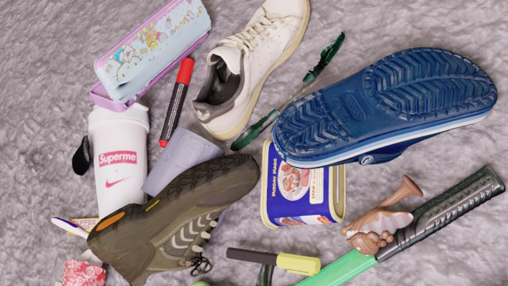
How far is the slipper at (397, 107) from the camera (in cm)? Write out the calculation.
Opposite edges: (280, 155), (480, 66)
Actual size across the line of sight ≈ 25.6 cm
Apparent size = √((480 − 280)² + (155 − 66)²) = 219 px
Focal length ≈ 610 px
Depth = focal length × actual size ÷ apparent size = 610 × 25.6 ÷ 219 = 71.3 cm
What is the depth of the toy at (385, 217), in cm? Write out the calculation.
Opposite edges: (352, 246), (420, 188)
Actual size across the line of sight ≈ 9.9 cm
Apparent size = √((420 − 352)² + (246 − 188)²) = 89 px
Depth = focal length × actual size ÷ apparent size = 610 × 9.9 ÷ 89 = 67.9 cm
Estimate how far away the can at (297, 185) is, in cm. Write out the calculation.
Opposite edges: (270, 139), (270, 228)
Actual size across the line of sight ≈ 11.2 cm
Apparent size = 228 − 139 = 89 px
Depth = focal length × actual size ÷ apparent size = 610 × 11.2 ÷ 89 = 76.8 cm
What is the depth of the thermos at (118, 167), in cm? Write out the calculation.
Opposite edges: (95, 106), (105, 216)
Actual size across the line of sight ≈ 16.8 cm
Apparent size = √((105 − 95)² + (216 − 106)²) = 110 px
Depth = focal length × actual size ÷ apparent size = 610 × 16.8 ÷ 110 = 93.2 cm
